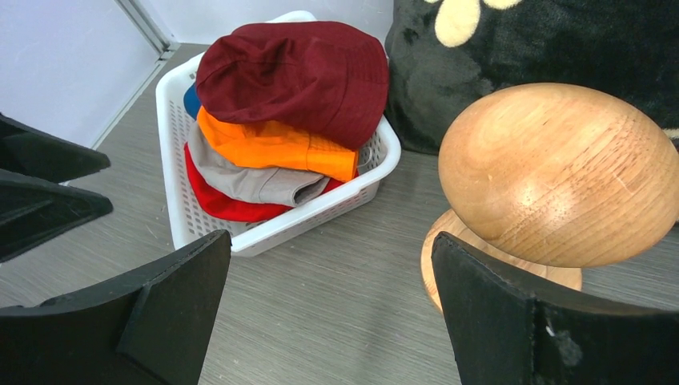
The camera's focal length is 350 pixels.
I want to know how far the spot at pixel (486, 301) is from the camera. [mm] Number only.

97

Straight-line distance, the spot at pixel (486, 301) to the spot at pixel (348, 80)? [mm] Number only.

313

What's the additional depth of the spot at pixel (411, 286) compared with the spot at pixel (468, 191)? [mm] Number only.

198

